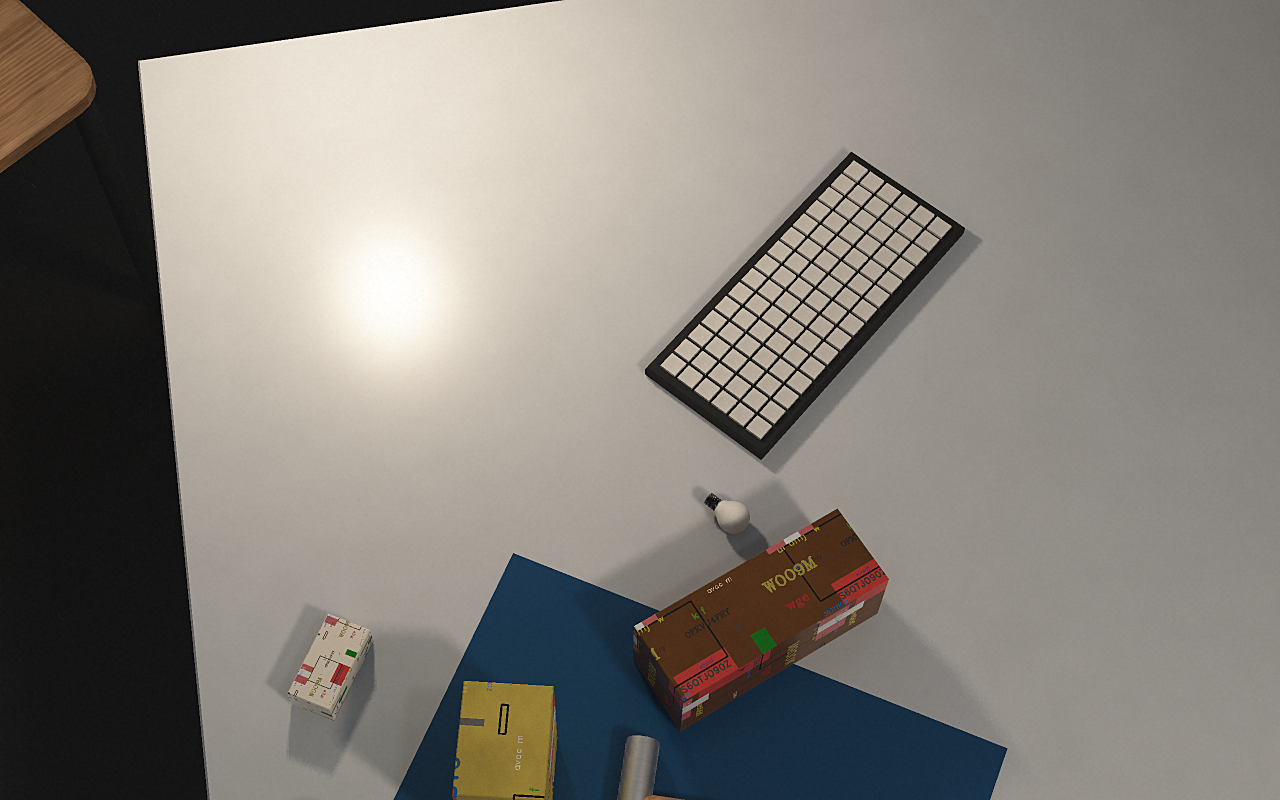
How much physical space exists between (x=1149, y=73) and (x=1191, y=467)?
0.420 m

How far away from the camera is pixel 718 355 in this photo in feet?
5.678

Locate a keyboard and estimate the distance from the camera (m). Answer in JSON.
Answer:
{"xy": [804, 304], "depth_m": 1.756}

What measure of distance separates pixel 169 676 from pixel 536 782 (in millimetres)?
983

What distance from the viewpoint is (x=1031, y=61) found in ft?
6.249

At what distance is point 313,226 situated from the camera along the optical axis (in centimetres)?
180.5

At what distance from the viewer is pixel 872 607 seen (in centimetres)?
161.4

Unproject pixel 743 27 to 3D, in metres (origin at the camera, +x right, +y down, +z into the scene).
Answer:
(0.100, -0.362, 1.918)

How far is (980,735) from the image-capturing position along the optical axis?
159.2 centimetres

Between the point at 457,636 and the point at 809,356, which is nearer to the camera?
the point at 457,636

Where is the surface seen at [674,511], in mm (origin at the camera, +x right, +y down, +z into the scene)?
(29, 95, 1679)

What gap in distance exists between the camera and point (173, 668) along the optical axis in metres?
2.305

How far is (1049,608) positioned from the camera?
1644mm

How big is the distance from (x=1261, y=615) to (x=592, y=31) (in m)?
0.823

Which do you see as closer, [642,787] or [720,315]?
[642,787]

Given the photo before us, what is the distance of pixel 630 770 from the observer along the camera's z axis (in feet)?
5.079

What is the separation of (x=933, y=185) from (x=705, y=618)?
51.7 cm

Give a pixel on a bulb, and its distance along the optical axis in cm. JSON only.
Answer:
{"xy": [729, 514], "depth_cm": 165.0}

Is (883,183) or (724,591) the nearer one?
(724,591)
